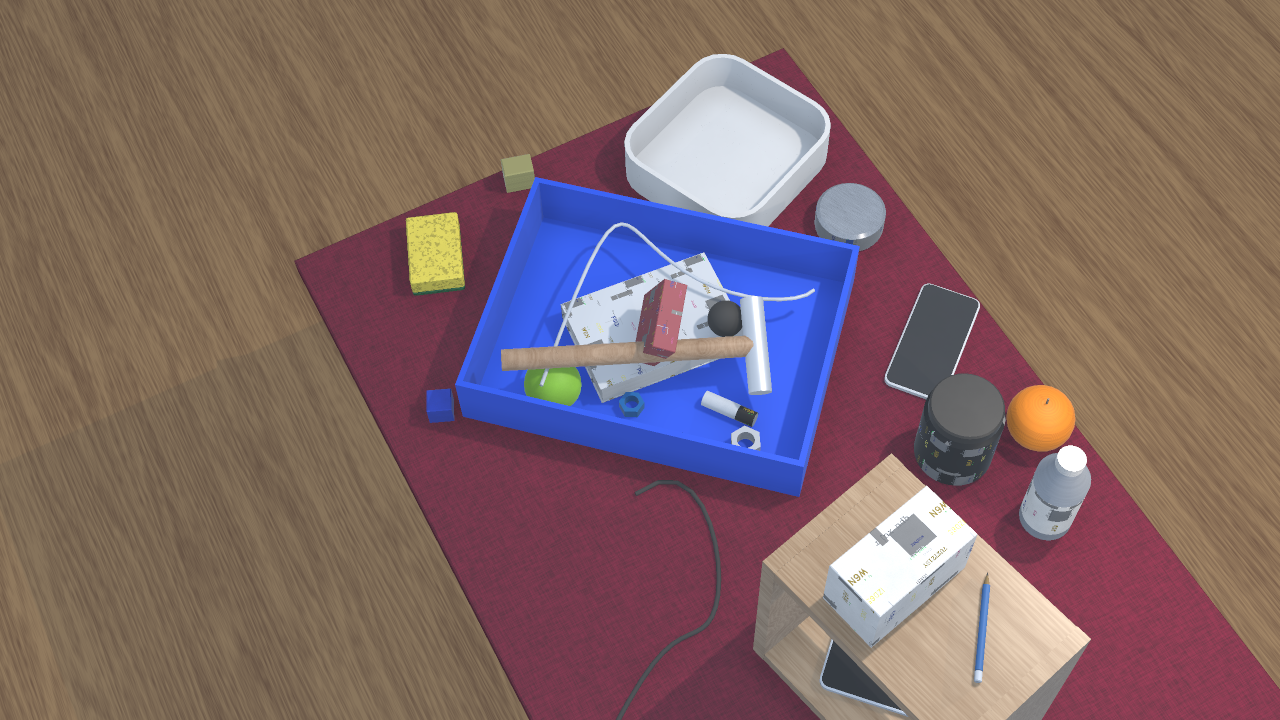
the bin near (x=727, y=142) distance from lens:
6.7 ft
the battery near (x=729, y=408) depth value:
6.0 ft
estimated 3D distance, the can near (x=850, y=215) to the battery near (x=729, y=408):
1.0 ft
